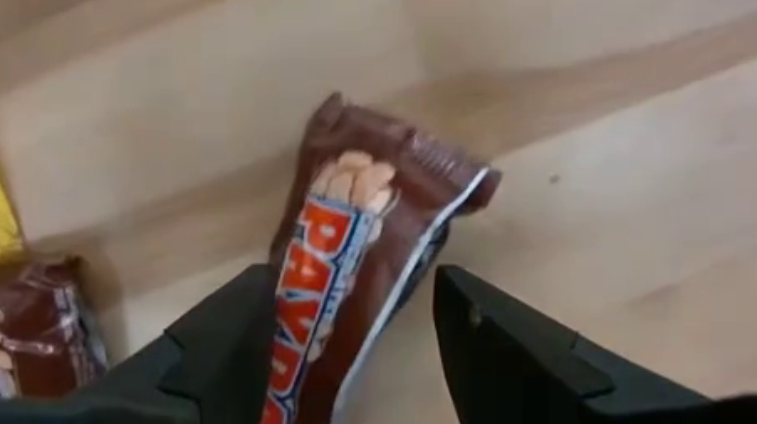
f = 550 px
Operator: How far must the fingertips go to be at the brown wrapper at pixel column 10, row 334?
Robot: Roughly 77 mm.
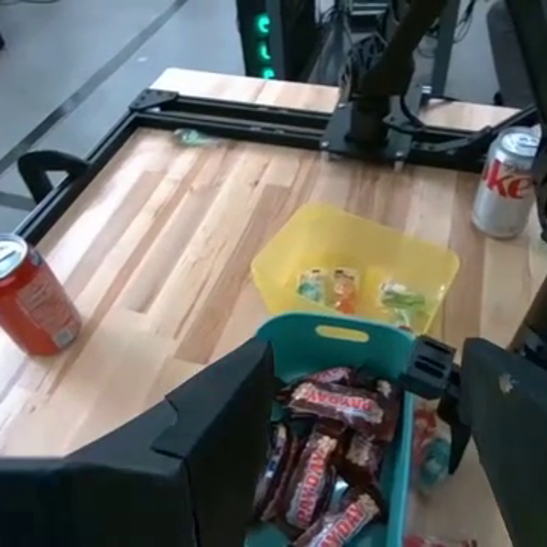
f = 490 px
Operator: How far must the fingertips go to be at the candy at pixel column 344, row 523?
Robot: Roughly 310 mm.
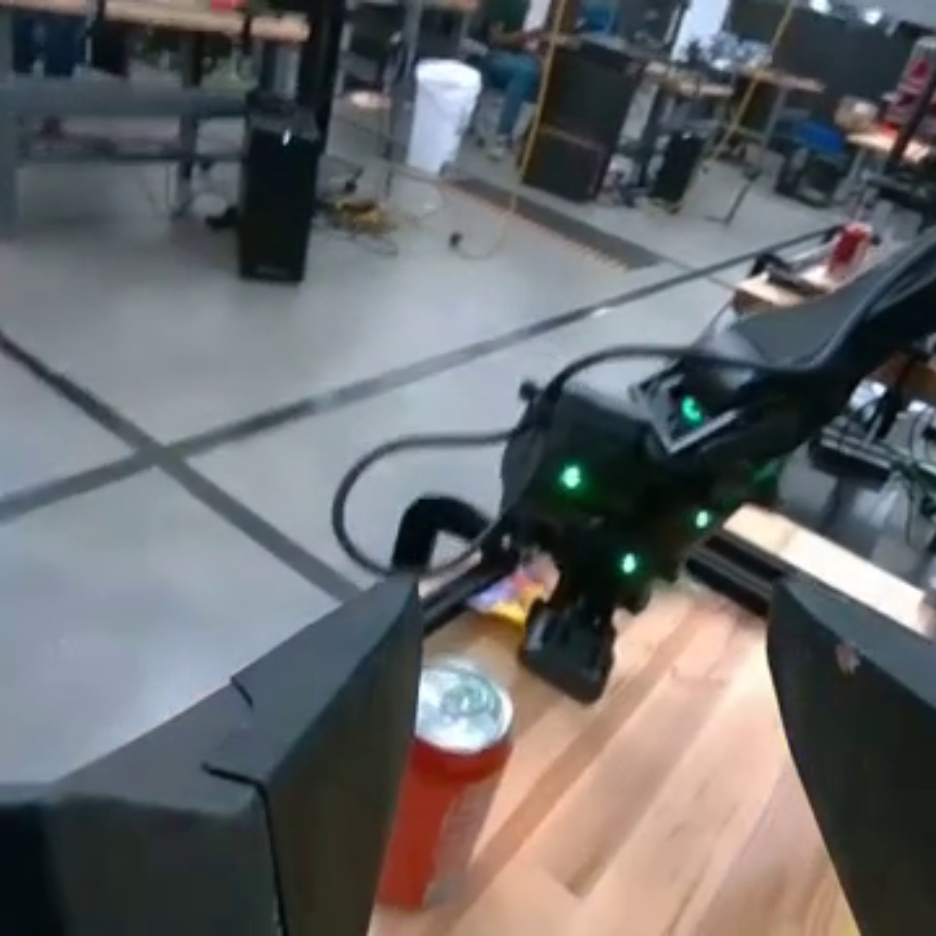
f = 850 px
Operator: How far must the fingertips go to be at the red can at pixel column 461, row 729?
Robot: Roughly 281 mm.
